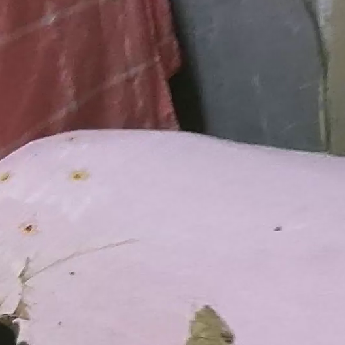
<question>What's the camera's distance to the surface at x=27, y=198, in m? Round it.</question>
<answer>0.26 m</answer>
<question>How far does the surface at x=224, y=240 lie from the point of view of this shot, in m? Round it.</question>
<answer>0.18 m</answer>
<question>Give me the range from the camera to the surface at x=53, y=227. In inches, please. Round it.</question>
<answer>9 in</answer>
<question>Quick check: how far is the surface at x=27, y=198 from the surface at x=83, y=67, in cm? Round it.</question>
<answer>25 cm</answer>
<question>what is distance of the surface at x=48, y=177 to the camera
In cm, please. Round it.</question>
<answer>27 cm</answer>
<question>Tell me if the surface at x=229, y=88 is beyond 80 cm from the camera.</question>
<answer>no</answer>
